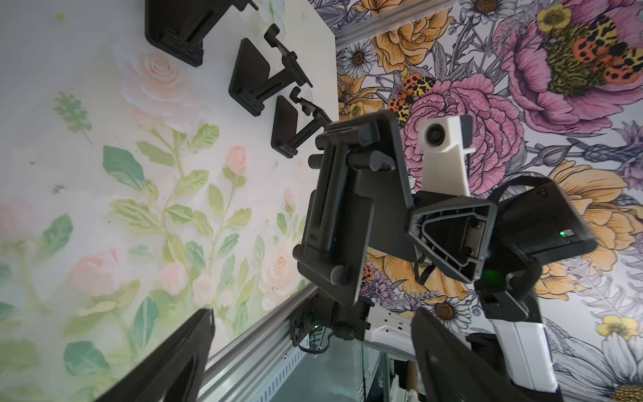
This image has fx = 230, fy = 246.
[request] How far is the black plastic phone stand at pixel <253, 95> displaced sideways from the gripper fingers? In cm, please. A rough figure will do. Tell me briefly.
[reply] 11cm left.
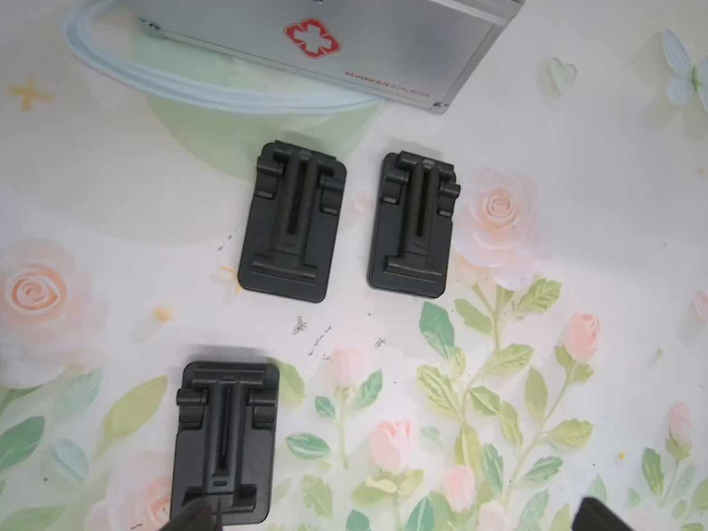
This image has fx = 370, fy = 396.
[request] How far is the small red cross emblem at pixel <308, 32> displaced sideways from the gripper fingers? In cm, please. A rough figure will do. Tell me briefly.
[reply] 7cm left.
